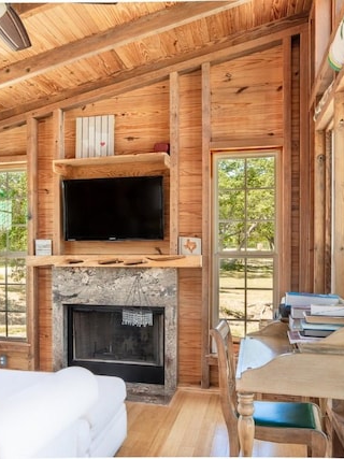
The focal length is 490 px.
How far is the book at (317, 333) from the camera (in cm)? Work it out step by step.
Edge pixels: (299, 331), (333, 332)
Real size: about 14.8 cm
Size in the image = sqrt((333 - 299)^2 + (332 - 331)^2) = 34 px
Depth = focal length * real size / size in the image = 490 * 14.8 / 34 = 213.3 cm
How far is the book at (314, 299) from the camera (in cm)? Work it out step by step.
Edge pixels: (283, 299), (339, 301)
Real size: about 31.1 cm
Size in the image = sqrt((339 - 283)^2 + (301 - 299)^2) = 56 px
Depth = focal length * real size / size in the image = 490 * 31.1 / 56 = 272.1 cm
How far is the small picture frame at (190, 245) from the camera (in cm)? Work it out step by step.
Edge pixels: (178, 245), (201, 245)
Real size: about 21.0 cm
Size in the image = 201 - 178 = 23 px
Depth = focal length * real size / size in the image = 490 * 21.0 / 23 = 447.4 cm
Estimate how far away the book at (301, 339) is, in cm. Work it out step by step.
Edge pixels: (287, 335), (323, 338)
Real size: about 16.1 cm
Size in the image = sqrt((323 - 287)^2 + (338 - 335)^2) = 36 px
Depth = focal length * real size / size in the image = 490 * 16.1 / 36 = 219.1 cm
